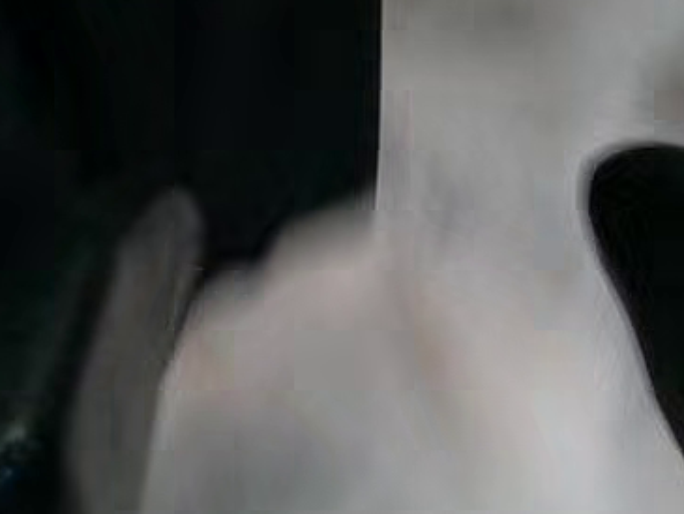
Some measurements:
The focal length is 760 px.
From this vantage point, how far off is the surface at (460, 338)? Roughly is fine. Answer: The camera is 32 inches from the surface at (460, 338).
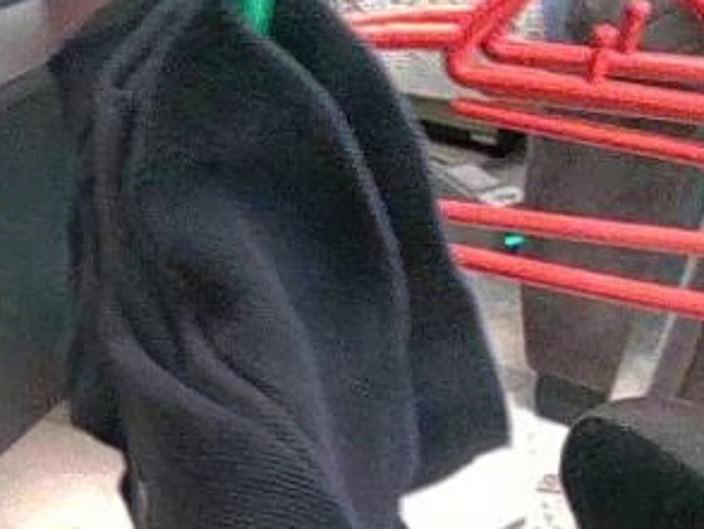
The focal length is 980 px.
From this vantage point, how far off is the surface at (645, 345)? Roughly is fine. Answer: The camera is 27 inches from the surface at (645, 345).
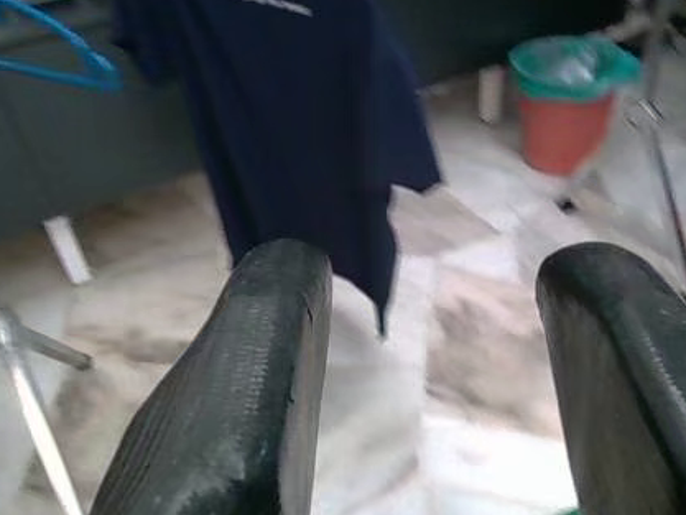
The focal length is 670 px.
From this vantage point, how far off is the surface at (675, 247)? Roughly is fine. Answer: The camera is 47 inches from the surface at (675, 247).
